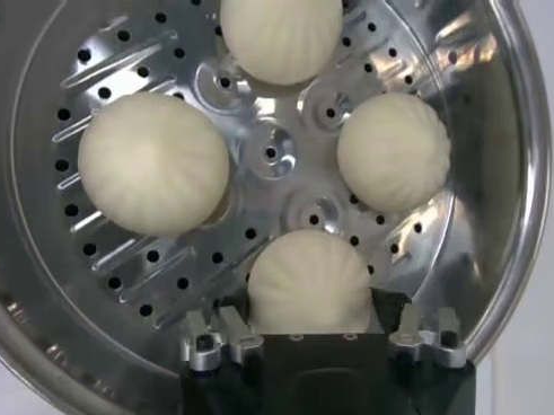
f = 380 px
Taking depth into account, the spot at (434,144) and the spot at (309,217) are 9 cm apart.
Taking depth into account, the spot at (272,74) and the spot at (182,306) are 14 cm apart.
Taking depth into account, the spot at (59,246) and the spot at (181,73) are 12 cm apart.
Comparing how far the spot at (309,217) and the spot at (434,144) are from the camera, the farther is the spot at (309,217).
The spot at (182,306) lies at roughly 22 cm from the camera.
